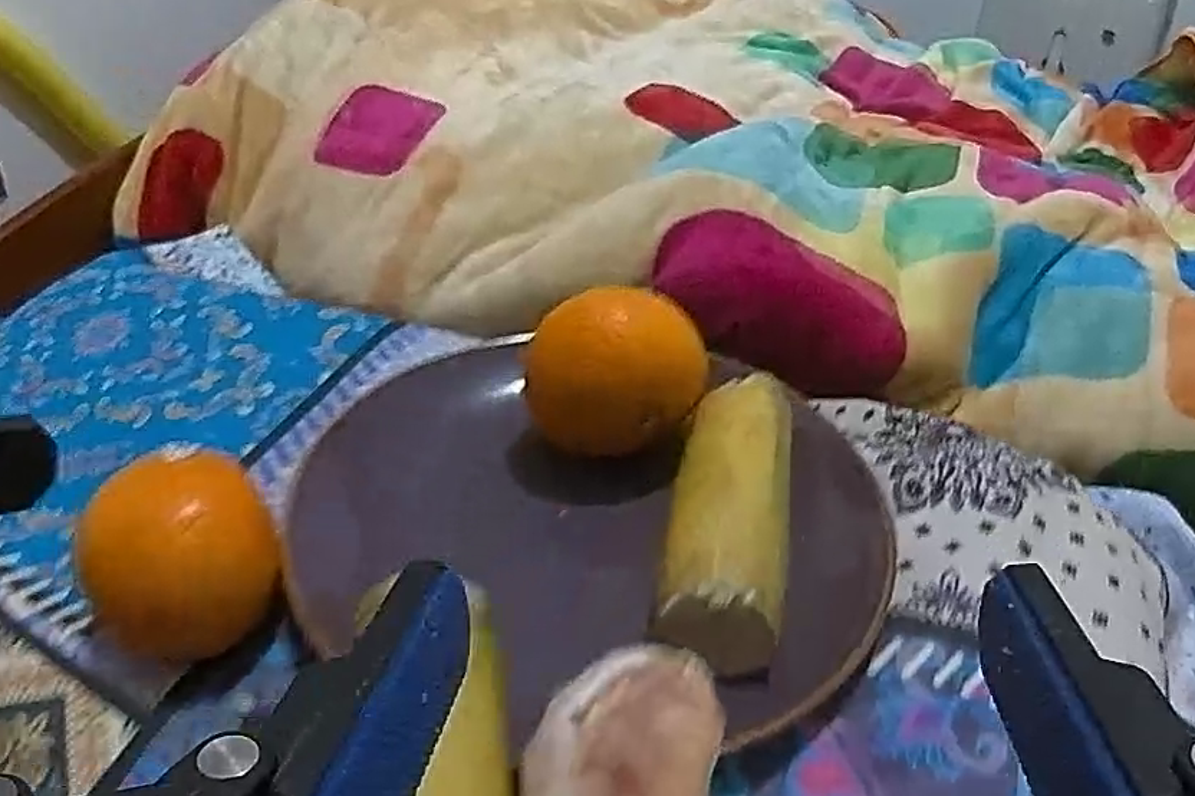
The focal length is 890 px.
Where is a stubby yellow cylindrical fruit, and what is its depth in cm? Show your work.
Location: (724, 539)
Opposite edges: (671, 513), (789, 533)
Size in the image = sqrt((789 - 671)^2 + (533 - 513)^2) = 120 px
True size: about 3.5 cm
Depth = focal length * true size / size in the image = 890 * 3.5 / 120 = 26.0 cm
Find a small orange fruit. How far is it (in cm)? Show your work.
Location: (612, 371)
Opposite edges: (529, 411), (696, 328)
Size in the image = sqrt((696 - 529)^2 + (411 - 328)^2) = 186 px
True size: about 6.5 cm
Depth = focal length * true size / size in the image = 890 * 6.5 / 186 = 31.1 cm
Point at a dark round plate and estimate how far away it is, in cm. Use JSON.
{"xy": [437, 469], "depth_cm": 30.3}
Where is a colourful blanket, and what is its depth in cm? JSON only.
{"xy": [1194, 286], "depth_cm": 57.0}
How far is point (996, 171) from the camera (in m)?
0.69
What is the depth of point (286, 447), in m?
0.31
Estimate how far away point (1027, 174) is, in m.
0.70
